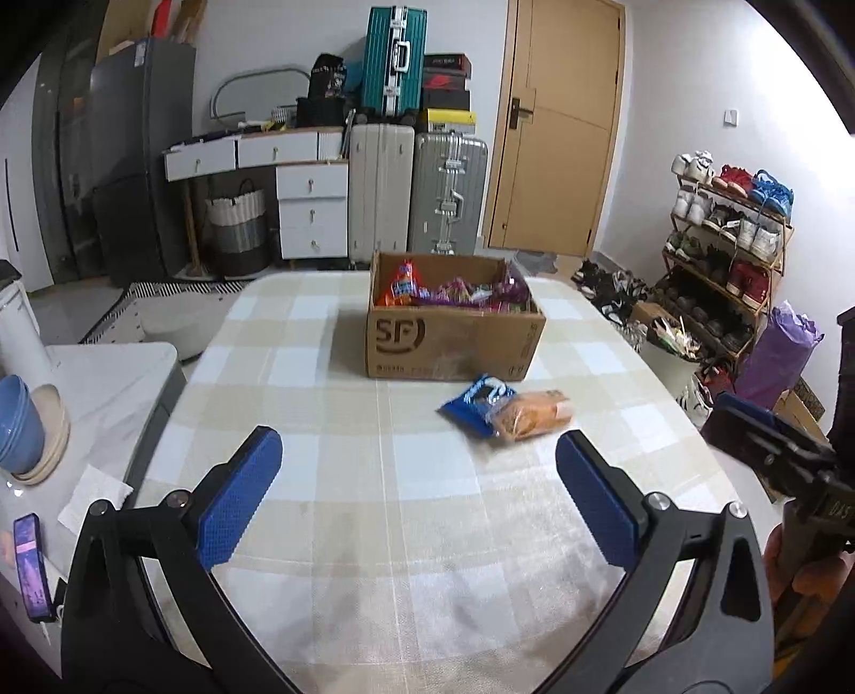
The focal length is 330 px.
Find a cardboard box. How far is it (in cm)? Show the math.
Location: (432, 343)
Edges: (368, 314), (545, 322)
Span in the image = sqrt((545 - 368)**2 + (322 - 314)**2) = 177 px
Actual span ~ 23.8 cm
Distance = focal length * actual span / span in the image = 330 * 23.8 / 177 = 44.4 cm
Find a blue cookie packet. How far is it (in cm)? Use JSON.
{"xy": [470, 408], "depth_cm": 42.1}
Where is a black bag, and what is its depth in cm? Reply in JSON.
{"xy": [327, 78], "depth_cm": 152.3}
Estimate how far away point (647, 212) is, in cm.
219.3
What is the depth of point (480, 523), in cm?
30.6
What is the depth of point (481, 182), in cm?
180.1
